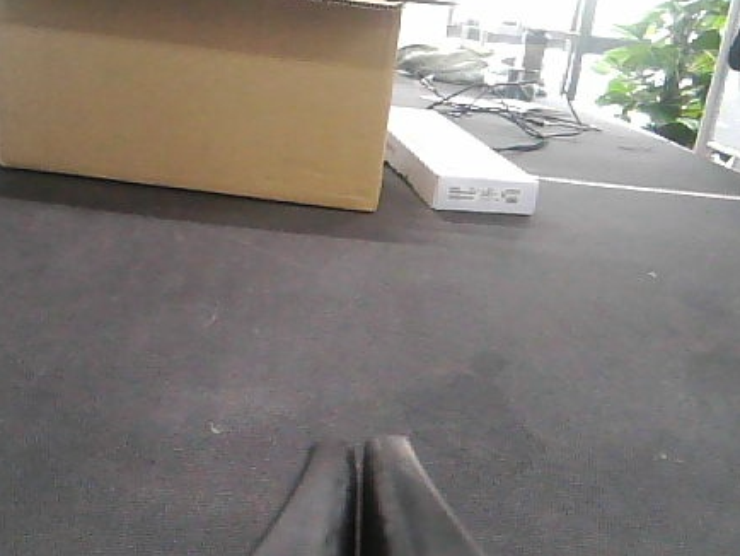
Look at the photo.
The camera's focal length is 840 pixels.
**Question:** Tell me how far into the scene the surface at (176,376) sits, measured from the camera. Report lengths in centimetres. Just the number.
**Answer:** 54.1

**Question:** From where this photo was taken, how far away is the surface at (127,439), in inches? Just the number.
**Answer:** 18.1

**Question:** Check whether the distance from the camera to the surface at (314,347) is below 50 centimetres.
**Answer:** no

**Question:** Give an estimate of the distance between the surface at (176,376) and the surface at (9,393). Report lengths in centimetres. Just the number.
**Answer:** 9.9

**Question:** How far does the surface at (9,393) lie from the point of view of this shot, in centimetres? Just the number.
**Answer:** 49.3

